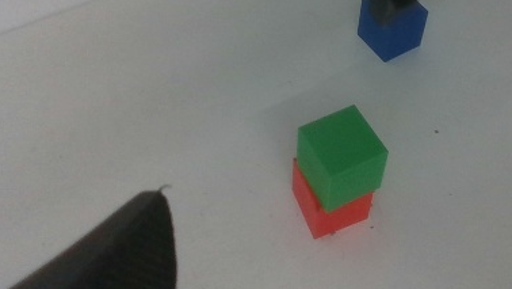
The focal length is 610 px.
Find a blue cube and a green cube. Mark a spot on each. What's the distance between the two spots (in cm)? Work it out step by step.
Blue cube: pixel (393, 38), depth ≈ 62.1 cm
Green cube: pixel (339, 147), depth ≈ 44.8 cm
Gap in the image plane ≈ 10.4 cm
Depth gap = 62.1 − 44.8 = 17.3 cm
Straight-line distance = √(gap in the image plane² + depth gap²) = √(10.4² + 17.3²) = 20.2 cm
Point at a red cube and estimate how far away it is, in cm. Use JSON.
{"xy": [324, 221], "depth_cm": 48.9}
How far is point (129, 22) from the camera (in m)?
0.657
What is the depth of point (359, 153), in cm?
44.6
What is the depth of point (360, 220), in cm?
51.7
